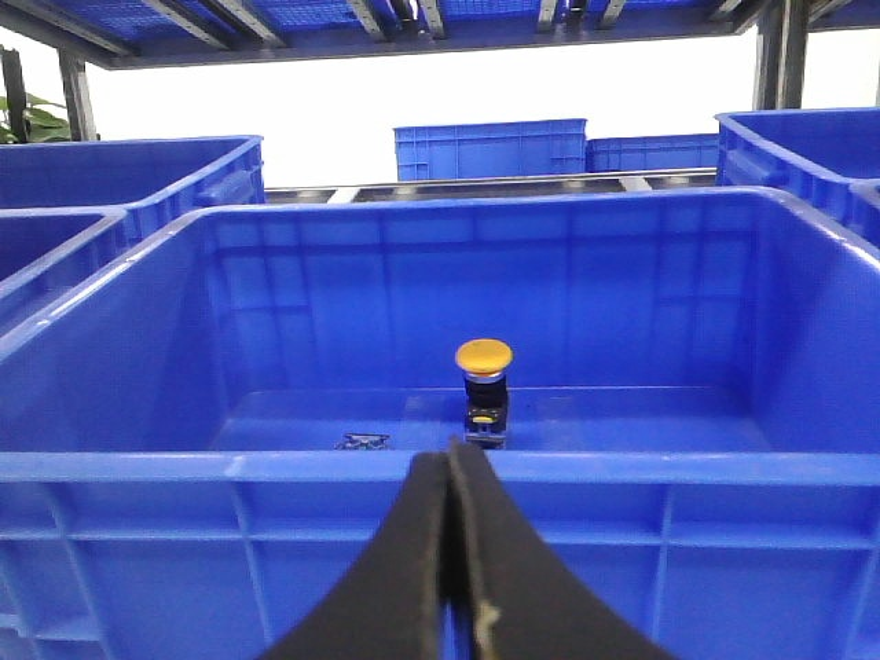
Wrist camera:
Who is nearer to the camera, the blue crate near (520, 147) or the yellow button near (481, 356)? Closer: the yellow button
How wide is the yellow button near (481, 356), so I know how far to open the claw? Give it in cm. I'd put it at 3.8 centimetres.
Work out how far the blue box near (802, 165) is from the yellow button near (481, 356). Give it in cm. My estimate is 31.5 centimetres.
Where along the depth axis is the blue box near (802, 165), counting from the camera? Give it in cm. Around 54.8 centimetres.
